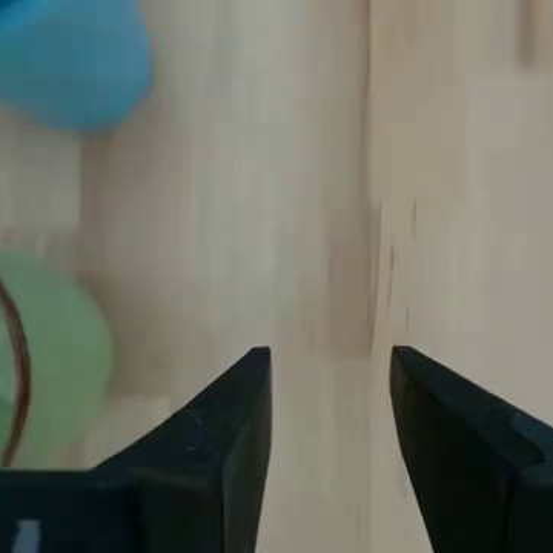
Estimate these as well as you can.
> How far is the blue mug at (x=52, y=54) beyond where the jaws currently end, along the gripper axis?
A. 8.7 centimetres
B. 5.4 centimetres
A
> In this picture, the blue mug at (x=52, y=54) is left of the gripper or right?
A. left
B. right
A
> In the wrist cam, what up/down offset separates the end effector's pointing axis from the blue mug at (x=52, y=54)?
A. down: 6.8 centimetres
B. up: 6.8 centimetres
B
